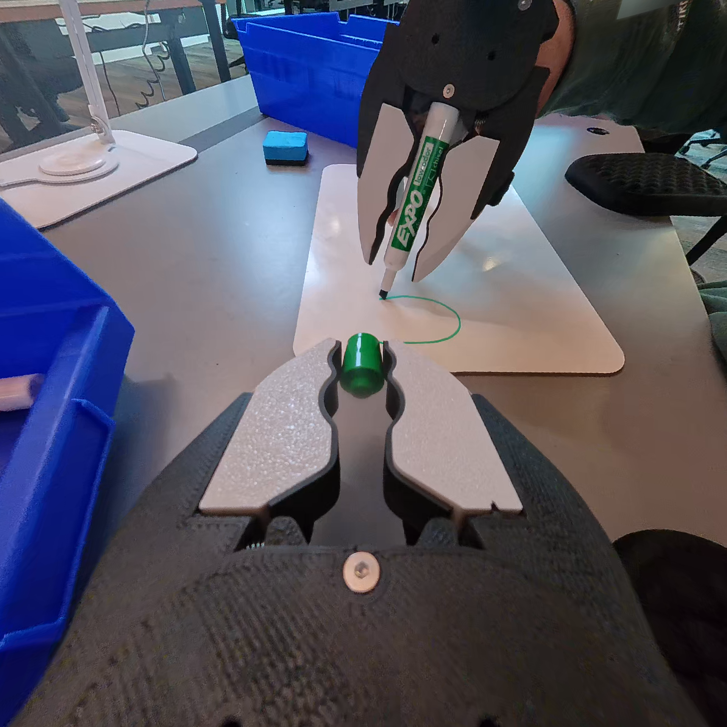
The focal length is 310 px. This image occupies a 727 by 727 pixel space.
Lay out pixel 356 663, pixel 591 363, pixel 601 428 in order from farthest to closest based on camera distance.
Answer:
pixel 591 363, pixel 601 428, pixel 356 663

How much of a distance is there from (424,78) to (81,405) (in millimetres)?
229

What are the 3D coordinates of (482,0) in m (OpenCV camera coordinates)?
(0.056, -0.173, 0.145)

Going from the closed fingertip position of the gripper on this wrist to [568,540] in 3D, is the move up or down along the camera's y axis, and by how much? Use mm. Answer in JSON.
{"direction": "down", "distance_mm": 42}

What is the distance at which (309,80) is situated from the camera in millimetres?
402

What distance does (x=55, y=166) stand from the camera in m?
0.329

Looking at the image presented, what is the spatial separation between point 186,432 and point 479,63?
0.247 metres

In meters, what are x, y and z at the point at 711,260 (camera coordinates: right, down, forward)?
(1.801, -0.532, 1.578)

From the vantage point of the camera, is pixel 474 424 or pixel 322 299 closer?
pixel 474 424

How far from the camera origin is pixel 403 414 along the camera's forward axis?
8.8 centimetres

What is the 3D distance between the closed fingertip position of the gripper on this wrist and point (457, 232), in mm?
109

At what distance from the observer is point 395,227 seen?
207 millimetres

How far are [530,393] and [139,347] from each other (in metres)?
0.258

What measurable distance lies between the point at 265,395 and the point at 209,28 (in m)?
0.949

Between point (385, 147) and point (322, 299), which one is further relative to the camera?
point (322, 299)

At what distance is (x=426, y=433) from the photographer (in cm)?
8.1

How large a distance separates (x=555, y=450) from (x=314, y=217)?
11.42 inches

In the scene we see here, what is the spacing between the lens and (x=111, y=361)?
0.153 meters

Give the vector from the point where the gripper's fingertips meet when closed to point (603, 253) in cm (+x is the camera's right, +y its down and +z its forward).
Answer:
(23.1, -9.7, 14.8)

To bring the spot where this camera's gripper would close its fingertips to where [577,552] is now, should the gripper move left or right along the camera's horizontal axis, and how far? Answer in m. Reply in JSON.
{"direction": "right", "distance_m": 0.040}

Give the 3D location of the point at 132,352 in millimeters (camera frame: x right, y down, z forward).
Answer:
(-152, -7, 201)

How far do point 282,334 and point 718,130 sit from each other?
0.387 meters

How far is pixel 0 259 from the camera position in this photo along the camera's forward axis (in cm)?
13.2

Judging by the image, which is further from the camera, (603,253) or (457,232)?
(603,253)

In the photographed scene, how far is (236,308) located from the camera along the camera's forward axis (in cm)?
23.0

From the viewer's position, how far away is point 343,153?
0.415 metres

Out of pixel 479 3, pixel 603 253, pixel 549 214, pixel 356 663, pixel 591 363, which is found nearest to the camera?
pixel 356 663
